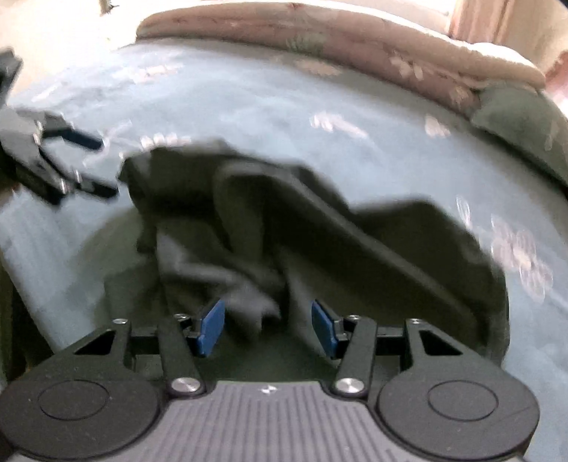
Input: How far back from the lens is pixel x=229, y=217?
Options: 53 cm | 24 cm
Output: 24 cm
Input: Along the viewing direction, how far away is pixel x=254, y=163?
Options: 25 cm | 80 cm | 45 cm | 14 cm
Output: 25 cm
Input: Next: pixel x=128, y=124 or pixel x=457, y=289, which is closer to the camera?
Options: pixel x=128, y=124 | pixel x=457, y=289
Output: pixel x=457, y=289
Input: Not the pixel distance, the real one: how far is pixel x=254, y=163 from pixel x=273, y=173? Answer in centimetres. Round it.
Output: 2 cm.
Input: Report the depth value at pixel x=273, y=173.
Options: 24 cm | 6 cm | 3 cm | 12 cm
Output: 24 cm
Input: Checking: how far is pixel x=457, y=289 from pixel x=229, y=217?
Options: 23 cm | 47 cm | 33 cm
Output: 23 cm
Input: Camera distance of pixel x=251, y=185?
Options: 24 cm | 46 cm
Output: 24 cm
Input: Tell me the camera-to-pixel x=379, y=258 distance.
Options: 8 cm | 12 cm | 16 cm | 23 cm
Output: 23 cm
